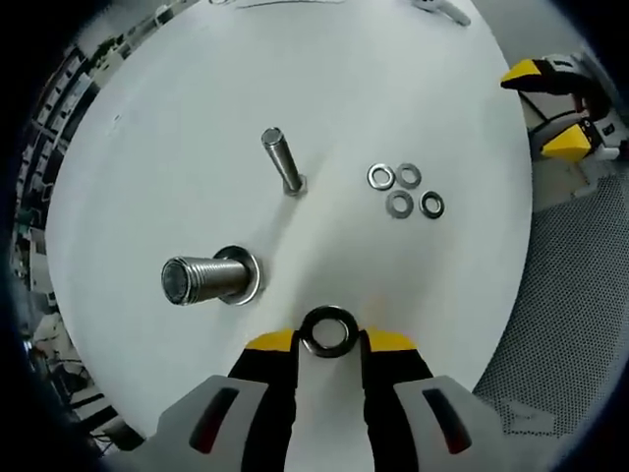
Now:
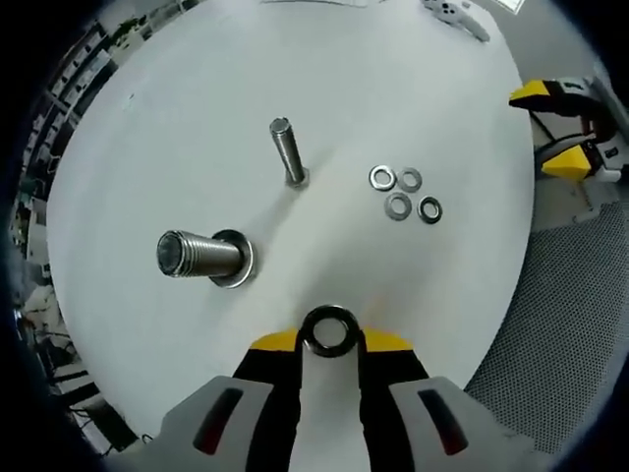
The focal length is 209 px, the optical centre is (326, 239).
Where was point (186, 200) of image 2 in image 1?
[183, 218]
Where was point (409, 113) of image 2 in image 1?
[400, 107]
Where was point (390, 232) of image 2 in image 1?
[393, 231]
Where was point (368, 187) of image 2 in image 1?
[366, 187]
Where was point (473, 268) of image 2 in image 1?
[478, 259]
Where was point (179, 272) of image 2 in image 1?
[187, 300]
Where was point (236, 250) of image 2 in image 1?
[241, 266]
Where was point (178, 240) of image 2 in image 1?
[182, 267]
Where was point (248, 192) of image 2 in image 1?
[245, 205]
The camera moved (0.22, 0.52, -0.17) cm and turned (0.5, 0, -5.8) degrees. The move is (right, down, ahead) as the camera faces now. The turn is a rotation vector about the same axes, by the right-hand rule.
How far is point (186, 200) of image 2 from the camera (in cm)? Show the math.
Same point in image 1: (183, 218)
Lens distortion: too large to triangulate
Depth ≈ 13.6 cm
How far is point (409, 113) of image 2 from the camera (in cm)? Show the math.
Same point in image 1: (400, 107)
Lens distortion: too large to triangulate
Depth ≈ 14.5 cm
